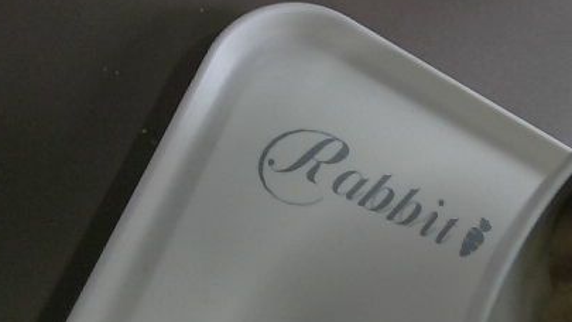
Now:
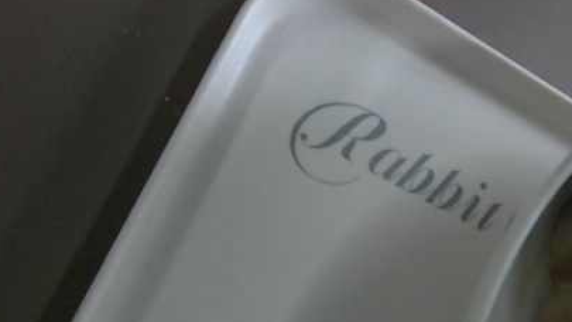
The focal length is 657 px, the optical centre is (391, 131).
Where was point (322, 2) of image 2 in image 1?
[288, 37]
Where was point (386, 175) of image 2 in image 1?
[348, 196]
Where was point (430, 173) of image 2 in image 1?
[390, 192]
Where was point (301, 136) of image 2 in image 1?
[268, 161]
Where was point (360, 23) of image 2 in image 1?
[324, 55]
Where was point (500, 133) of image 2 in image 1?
[458, 152]
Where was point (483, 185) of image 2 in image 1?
[441, 202]
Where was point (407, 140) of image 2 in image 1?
[369, 162]
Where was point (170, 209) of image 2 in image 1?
[147, 232]
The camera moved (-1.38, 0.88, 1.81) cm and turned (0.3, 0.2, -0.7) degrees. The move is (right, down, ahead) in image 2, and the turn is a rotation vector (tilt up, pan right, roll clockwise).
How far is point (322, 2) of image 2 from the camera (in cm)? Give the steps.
In image 1: (288, 37)
Lens distortion: small
With the camera's turn undone = (288, 37) rotated by (-0.3, -0.2, 0.7) degrees = (287, 39)
Parallax in y = 39 - 2 = 37 px
Pixels from centre = 39 - 131 = -92 px
Depth = (focal length * move down - pixels from centre * move ahead) / parallax = (657 * 0.88 - (-92) * 1.81) / 37 = (578.16 - (-166.52)) / 37 = 744.68 / 37 = 20.1 cm
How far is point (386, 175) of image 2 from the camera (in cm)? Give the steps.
In image 1: (348, 196)
Lens distortion: small
With the camera's turn undone = (348, 196) rotated by (-0.3, -0.2, 0.7) degrees = (345, 199)
Parallax in x = 345 - 386 = -41 px
Pixels from centre = 345 - 391 = -46 px
Depth = (focal length * move right - pixels from centre * move ahead) / parallax = (657 * (-1.38) - (-46) * 1.81) / (-41) = (-906.66 - (-83.26)) / (-41) = -823.4 / (-41) = 20.1 cm
